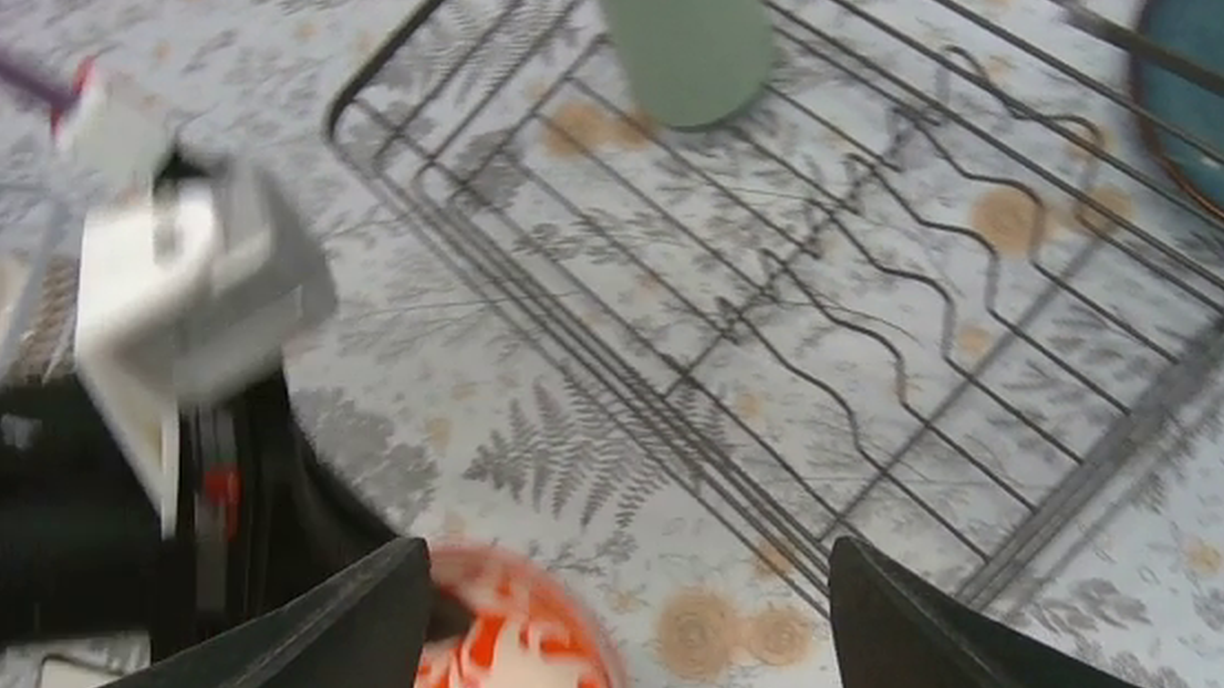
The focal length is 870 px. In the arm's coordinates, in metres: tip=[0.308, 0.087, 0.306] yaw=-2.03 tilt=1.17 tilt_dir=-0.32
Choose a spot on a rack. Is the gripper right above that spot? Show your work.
Rack: pixel (897, 308)
Where the gripper would land: (822, 643)
Gap right in the picture ≈ 0.049 m
Gap up in the picture ≈ 0.168 m
Picture right, in the arm's axes = (cos(yaw), sin(yaw)) = (cos(-2.03), sin(-2.03)) = (-0.443, -0.896)
Picture up, in the arm's axes = (-sin(yaw), cos(yaw)) = (0.896, -0.443)
Move = gap right × picture right + gap up × picture up = 0.049 × (-0.443, -0.896) + 0.168 × (0.896, -0.443) = (0.129, -0.118) m
New position = tip + move = (0.308, 0.087) + (0.129, -0.118) = (0.437, -0.031) m
Distance to move = √(0.129² + (-0.118)²) = 0.175 m
Lined up (within 0.02 m)? 0.175 ≥ 0.02, so no
